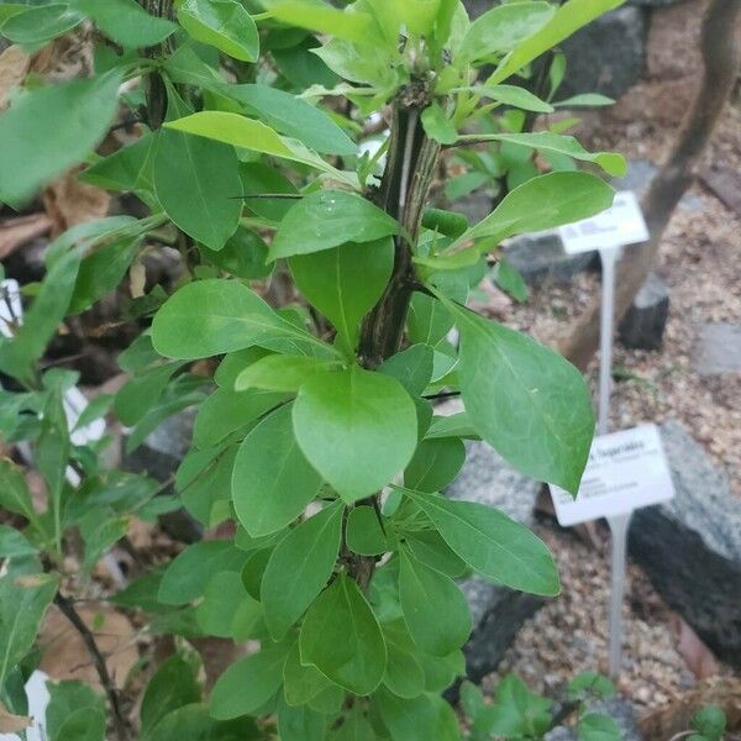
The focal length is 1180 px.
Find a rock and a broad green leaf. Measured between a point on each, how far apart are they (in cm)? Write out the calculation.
Rock: pixel (481, 593), depth ≈ 87.4 cm
Broad green leaf: pixel (525, 400), depth ≈ 47.9 cm
Offset in the image plane ≈ 15.3 cm
Depth offset = 87.4 - 47.9 = 39.5 cm
Total distance = sqrt(offset in the image plane^2 + depth offset^2) = sqrt(15.3^2 + 39.5^2) = 42.4 cm
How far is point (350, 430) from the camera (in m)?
0.45
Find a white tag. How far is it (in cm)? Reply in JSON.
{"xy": [618, 477], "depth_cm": 82.9}
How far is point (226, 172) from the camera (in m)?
0.52
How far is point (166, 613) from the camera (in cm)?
71.1
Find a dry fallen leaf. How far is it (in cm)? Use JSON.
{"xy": [75, 650], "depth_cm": 85.3}
